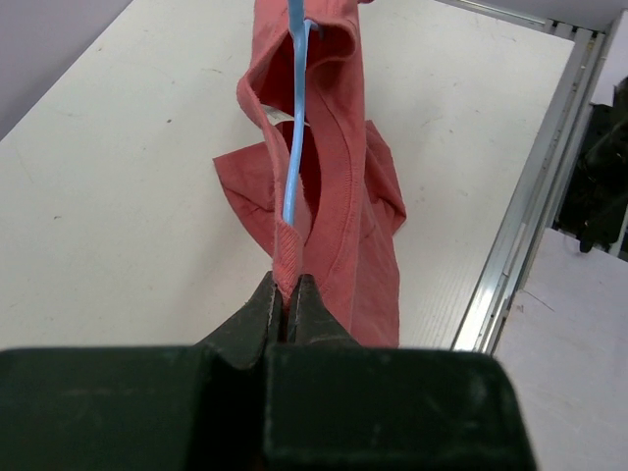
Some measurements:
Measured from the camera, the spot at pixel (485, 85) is 0.556 m away.
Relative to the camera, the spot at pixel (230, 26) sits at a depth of 0.634 m.
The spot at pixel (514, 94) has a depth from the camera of 0.547 m.
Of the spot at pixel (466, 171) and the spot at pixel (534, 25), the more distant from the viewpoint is the spot at pixel (534, 25).
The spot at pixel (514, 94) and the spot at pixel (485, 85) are 0.042 m apart.
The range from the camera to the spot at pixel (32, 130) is 0.584 m.
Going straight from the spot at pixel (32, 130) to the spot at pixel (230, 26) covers 0.351 m.
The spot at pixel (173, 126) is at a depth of 0.568 m.
